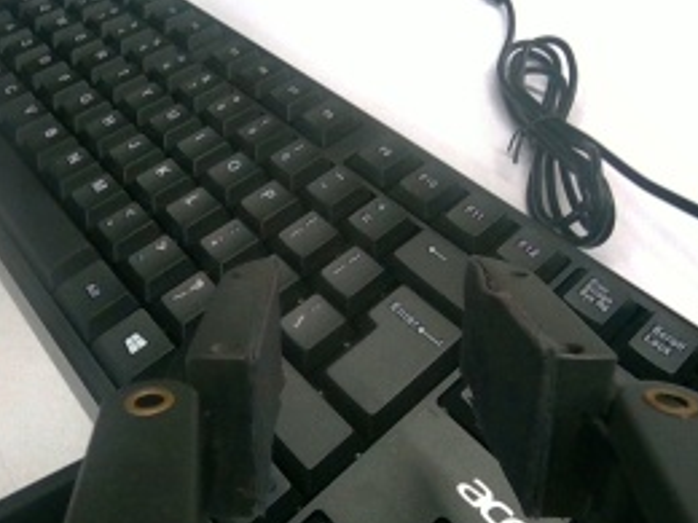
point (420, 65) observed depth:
266 millimetres
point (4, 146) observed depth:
204 millimetres
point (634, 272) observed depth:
192 millimetres
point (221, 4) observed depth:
300 millimetres
